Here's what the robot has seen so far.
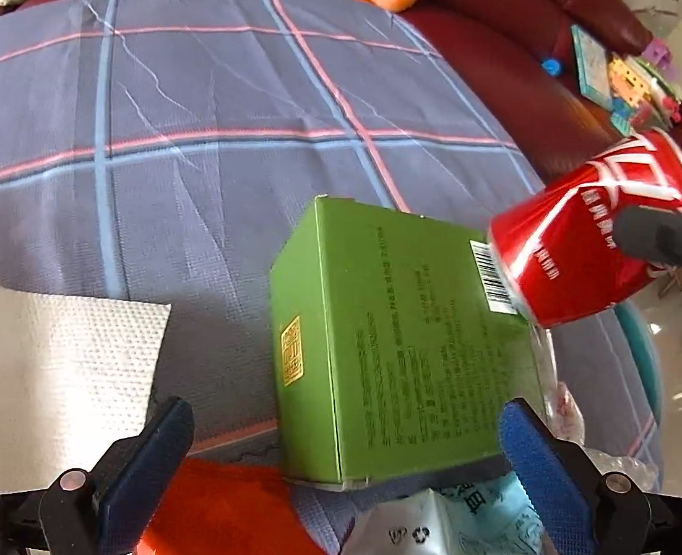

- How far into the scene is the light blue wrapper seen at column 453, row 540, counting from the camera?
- About 11.2 cm
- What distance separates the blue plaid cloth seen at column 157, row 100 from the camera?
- About 20.8 cm
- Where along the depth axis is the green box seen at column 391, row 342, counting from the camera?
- About 12.2 cm
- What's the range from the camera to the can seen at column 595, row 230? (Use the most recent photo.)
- About 12.1 cm
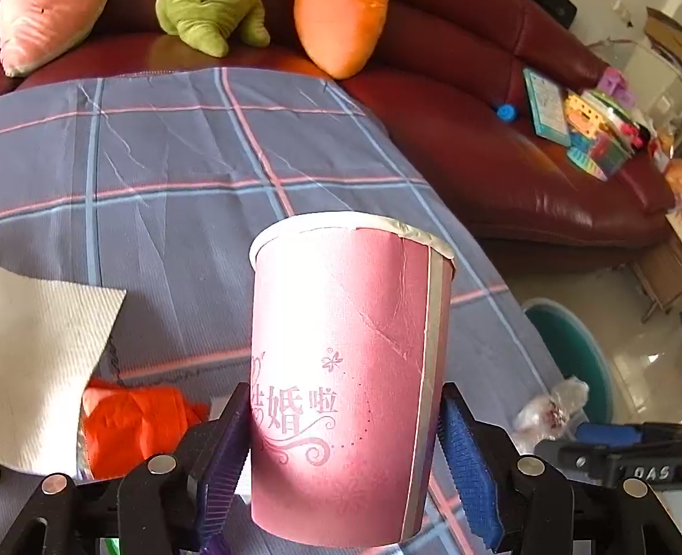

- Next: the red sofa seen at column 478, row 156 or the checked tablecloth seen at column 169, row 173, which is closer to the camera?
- The checked tablecloth
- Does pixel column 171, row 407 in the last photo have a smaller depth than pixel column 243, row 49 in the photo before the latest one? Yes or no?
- Yes
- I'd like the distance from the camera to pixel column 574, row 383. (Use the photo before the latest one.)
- About 23.4 cm
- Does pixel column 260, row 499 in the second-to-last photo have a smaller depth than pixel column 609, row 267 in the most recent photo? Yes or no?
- Yes
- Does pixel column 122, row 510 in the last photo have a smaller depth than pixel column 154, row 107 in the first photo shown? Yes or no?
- Yes
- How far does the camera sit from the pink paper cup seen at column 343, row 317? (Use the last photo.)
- About 9.3 cm
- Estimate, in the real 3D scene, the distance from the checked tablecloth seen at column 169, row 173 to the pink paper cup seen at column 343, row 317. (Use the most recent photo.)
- About 29.3 cm
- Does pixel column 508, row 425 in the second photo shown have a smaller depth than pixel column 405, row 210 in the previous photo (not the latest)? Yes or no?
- No
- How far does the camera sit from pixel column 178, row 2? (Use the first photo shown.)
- About 27.4 cm
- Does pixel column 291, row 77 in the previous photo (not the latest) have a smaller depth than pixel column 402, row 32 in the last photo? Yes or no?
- Yes
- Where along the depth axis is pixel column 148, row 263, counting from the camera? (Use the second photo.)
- About 25.4 cm
